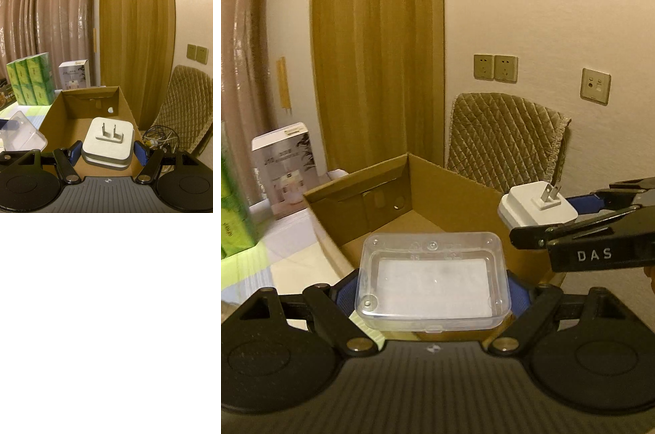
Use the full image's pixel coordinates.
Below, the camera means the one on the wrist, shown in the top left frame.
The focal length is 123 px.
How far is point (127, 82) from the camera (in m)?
0.778
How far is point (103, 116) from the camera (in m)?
0.484
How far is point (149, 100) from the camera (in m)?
0.880
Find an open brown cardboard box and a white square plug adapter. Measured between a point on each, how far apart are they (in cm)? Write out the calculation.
Open brown cardboard box: pixel (92, 105), depth ≈ 45.2 cm
White square plug adapter: pixel (108, 142), depth ≈ 12.3 cm
Gap in the image plane ≈ 8.4 cm
Depth gap = 45.2 − 12.3 = 32.9 cm
Straight-line distance = √(gap in the image plane² + depth gap²) = √(8.4² + 32.9²) = 34.0 cm
